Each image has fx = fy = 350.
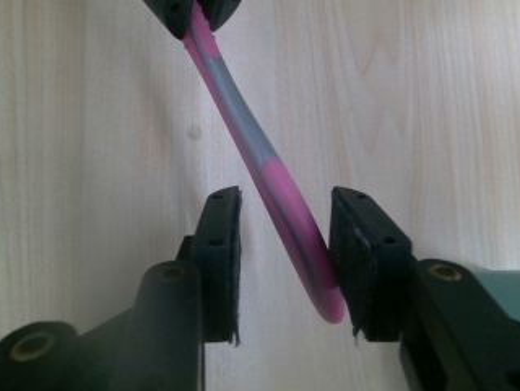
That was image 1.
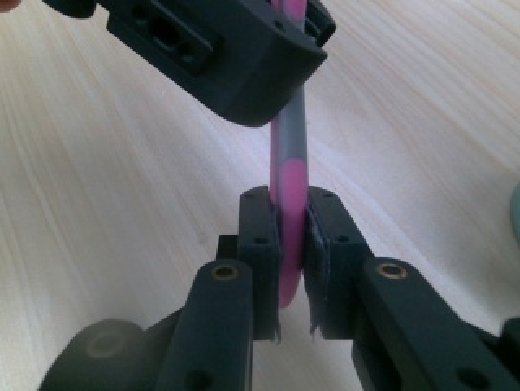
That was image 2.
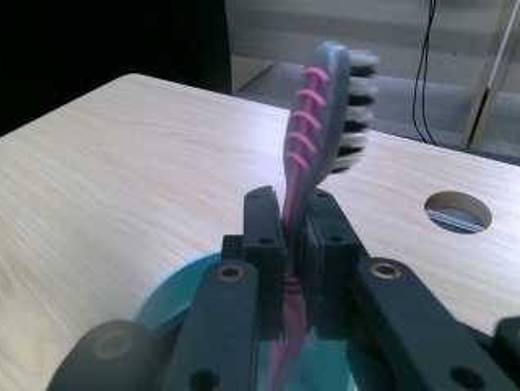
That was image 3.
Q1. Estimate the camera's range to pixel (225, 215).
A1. ~31.9 cm.

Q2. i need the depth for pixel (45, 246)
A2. ~31.7 cm.

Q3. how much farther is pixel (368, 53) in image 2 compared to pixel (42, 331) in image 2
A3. ~3.8 cm.

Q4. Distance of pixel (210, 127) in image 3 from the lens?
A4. ~44.3 cm.

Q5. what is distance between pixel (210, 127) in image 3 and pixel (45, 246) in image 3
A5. ~22.6 cm.

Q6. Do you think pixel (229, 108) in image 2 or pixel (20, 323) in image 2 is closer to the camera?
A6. Pixel (229, 108) in image 2.

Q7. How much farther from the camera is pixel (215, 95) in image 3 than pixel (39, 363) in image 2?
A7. 34.5 cm.

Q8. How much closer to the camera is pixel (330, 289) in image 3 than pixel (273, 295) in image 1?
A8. 7.3 cm.

